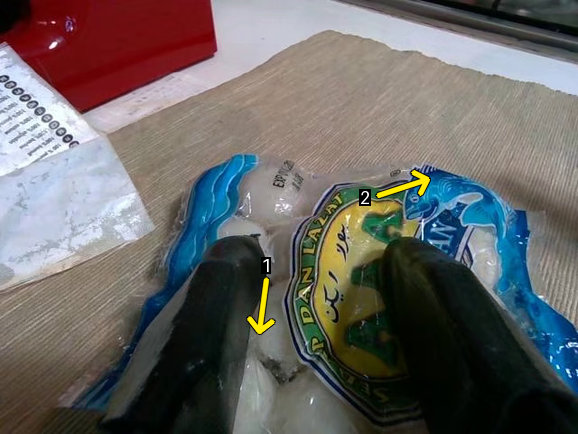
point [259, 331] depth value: 9 cm
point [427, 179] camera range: 12 cm
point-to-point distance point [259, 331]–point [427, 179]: 7 cm
